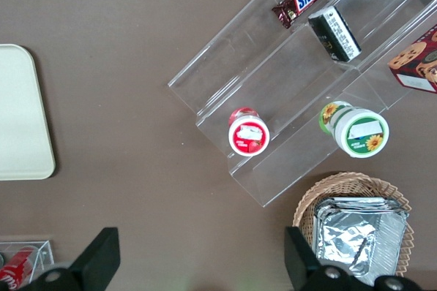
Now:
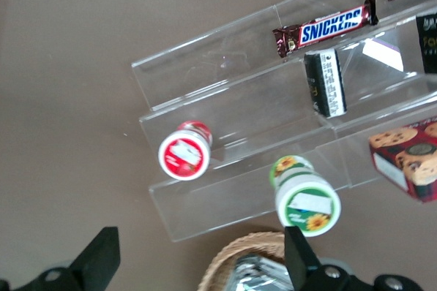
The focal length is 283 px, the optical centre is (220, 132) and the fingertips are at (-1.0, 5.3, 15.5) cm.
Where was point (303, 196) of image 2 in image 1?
[356, 127]
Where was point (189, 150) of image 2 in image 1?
[251, 130]
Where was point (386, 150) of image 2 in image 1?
[407, 67]
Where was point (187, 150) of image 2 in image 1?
[250, 131]
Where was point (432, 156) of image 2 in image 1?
out of view
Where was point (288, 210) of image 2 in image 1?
[348, 142]
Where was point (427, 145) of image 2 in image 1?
out of view
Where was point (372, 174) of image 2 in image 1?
[402, 91]
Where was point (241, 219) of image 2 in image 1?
[310, 168]
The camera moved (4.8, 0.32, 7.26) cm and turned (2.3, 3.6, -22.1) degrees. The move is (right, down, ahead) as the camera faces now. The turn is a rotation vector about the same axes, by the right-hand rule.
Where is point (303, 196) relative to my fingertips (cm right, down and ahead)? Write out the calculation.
Match in image 1: (356, 127)
Lens distortion: small
With the camera's turn undone = (356, 127) rotated by (-2.3, -3.6, 22.1) degrees = (326, 185)
Disparity in x = 326 - 303 = 23 px
Pixels from centre = 326 - 220 = 106 px
Depth = (focal length · move right - pixels from centre · move ahead) / disparity = (283 · 4.8 - 106 · 7.26) / 23 = (1358.4 - 769.56) / 23 = 588.84 / 23 = 25.6 cm
Right of the camera = (x - centre x) · depth / focal length = (303 - 220) · 25.6 / 283 = 7.5 cm
Down from the camera = (y - centre y) · depth / focal length = (196 - 132) · 25.6 / 283 = 5.8 cm
From the fingertips = (right, down, depth) - fingertips = (7.5, 5.8, 25.6) - (-1.0, 5.3, 15.5) = (8.5, 0.5, 10.1) cm
Would the fingertips close on that exact spot? no
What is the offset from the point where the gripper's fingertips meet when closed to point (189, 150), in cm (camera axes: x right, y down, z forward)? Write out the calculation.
Match in image 1: (251, 130)
Lens distortion: small
With the camera's turn undone = (251, 130) rotated by (-2.3, -3.6, 22.1) degrees = (230, 149)
Disparity in x = 230 - 189 = 41 px
Pixels from centre = 230 - 220 = 10 px
Depth = (focal length · move right - pixels from centre · move ahead) / disparity = (283 · 4.8 - 10 · 7.26) / 41 = (1358.4 - 72.6) / 41 = 1285.8 / 41 = 31.4 cm
Right of the camera = (x - centre x) · depth / focal length = (189 - 220) · 31.4 / 283 = -3.4 cm
Down from the camera = (y - centre y) · depth / focal length = (150 - 132) · 31.4 / 283 = 2.0 cm
From the fingertips = (right, down, depth) - fingertips = (-3.4, 2.0, 31.4) - (-1.0, 5.3, 15.5) = (-2.4, -3.3, 15.9) cm
Would the fingertips close on that exact spot? no
